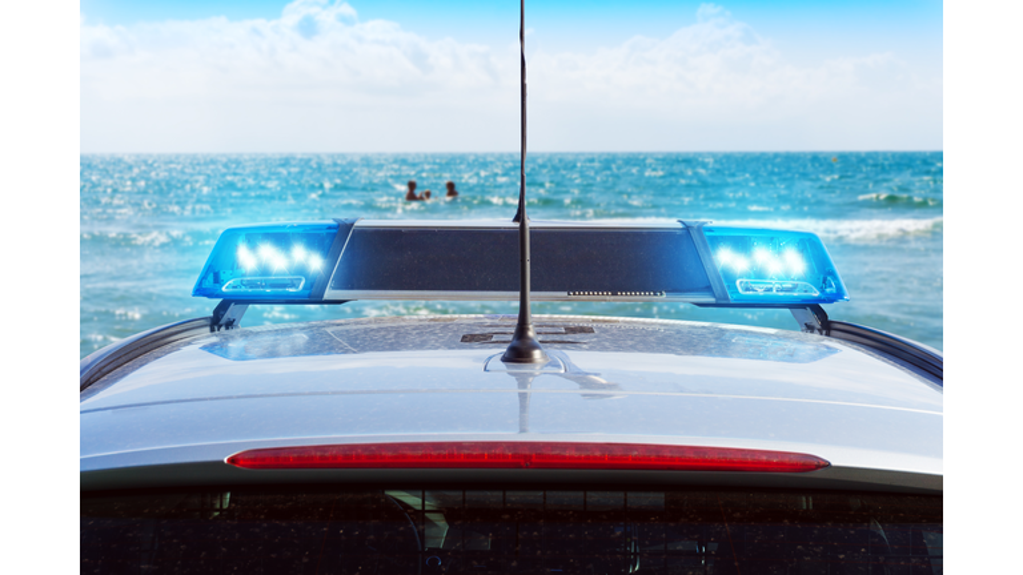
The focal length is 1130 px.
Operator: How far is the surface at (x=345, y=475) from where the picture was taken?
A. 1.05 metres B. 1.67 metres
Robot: A
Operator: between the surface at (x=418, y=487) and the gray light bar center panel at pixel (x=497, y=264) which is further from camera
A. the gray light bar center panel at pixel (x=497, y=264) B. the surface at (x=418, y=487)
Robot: A
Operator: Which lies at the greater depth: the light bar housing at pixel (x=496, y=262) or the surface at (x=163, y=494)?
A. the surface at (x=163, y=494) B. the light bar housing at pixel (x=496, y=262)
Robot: B
